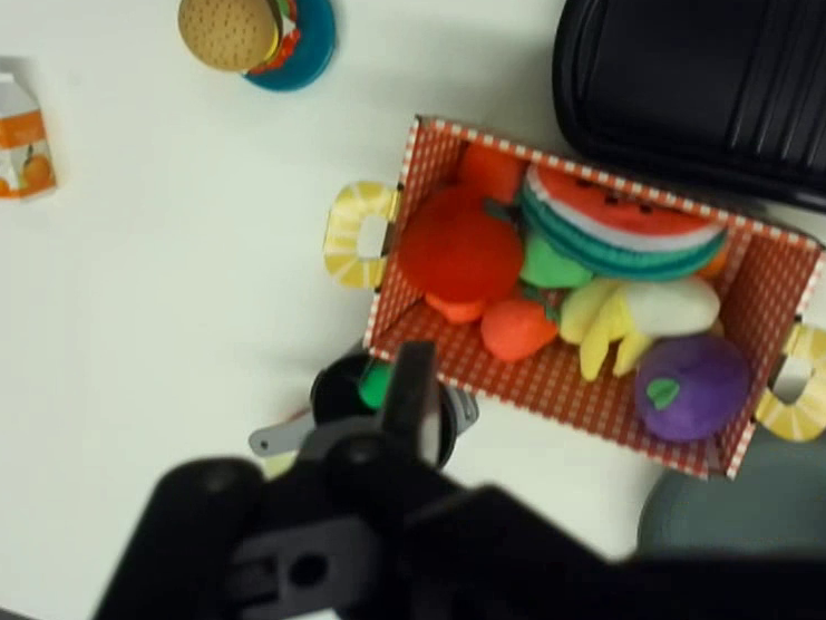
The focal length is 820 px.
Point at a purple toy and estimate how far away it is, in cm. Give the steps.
Location: (695, 388)
Edges: (634, 397), (752, 380)
Size in pixels = √((752 − 634)² + (397 − 380)²) = 119 px
True size ≈ 7.7 cm
Depth = focal length × true size ÷ size in pixels = 820 × 7.7 ÷ 119 = 53.1 cm
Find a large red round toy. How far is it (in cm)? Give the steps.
Location: (463, 243)
Edges: (415, 214), (506, 296)
Size in pixels = √((506 − 415)² + (296 − 214)²) = 122 px
True size ≈ 8.0 cm
Depth = focal length × true size ÷ size in pixels = 820 × 8.0 ÷ 122 = 53.8 cm
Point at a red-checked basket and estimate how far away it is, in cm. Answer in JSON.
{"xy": [548, 401], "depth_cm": 57.3}
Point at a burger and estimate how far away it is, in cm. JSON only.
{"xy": [231, 22], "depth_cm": 55.2}
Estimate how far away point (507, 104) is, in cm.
60.0
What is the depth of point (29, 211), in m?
0.734
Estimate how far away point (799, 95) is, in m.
0.545
